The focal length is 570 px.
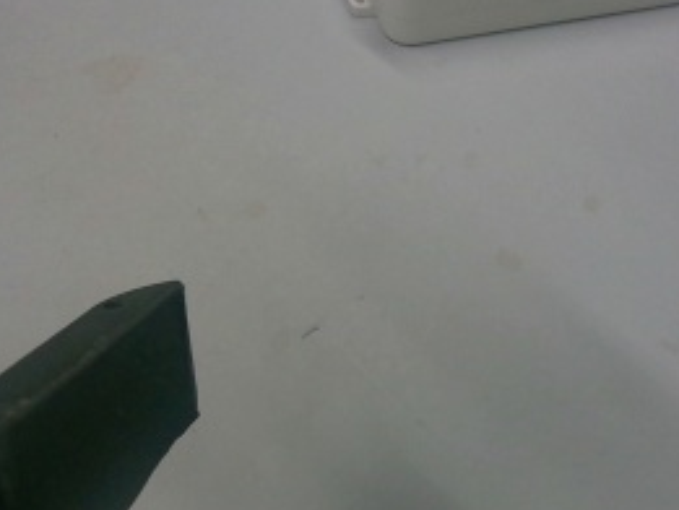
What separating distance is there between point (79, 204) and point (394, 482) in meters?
0.137

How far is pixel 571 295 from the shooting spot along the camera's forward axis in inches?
7.11

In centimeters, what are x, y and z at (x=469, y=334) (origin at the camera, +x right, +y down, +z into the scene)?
(4.1, 2.5, 17.4)

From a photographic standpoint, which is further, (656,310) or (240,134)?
(240,134)

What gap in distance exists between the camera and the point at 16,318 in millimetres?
181

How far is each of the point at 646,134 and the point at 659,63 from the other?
0.046m

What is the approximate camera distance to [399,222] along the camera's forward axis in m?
0.197

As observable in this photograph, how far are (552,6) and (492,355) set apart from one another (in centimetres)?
16.5

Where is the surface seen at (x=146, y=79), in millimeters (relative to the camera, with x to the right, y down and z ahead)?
(-74, -69, 233)

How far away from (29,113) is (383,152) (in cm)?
13.0

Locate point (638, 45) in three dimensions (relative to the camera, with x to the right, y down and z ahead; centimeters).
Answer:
(13.8, -9.7, 24.6)

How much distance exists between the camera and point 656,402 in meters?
0.161

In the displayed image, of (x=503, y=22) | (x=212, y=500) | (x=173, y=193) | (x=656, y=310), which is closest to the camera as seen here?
(x=212, y=500)

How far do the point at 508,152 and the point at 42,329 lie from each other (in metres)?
0.168

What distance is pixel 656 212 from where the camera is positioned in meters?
0.198

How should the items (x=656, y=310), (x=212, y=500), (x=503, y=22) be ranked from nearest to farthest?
(x=212, y=500), (x=656, y=310), (x=503, y=22)

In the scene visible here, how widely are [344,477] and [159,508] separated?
48mm

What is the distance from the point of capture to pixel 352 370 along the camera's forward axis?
16.9 centimetres

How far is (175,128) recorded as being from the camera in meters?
0.219

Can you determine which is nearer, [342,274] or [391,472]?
[391,472]

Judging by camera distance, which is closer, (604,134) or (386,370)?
(386,370)

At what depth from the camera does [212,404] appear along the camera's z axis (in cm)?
16.5

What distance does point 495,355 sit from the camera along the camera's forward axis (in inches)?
6.72
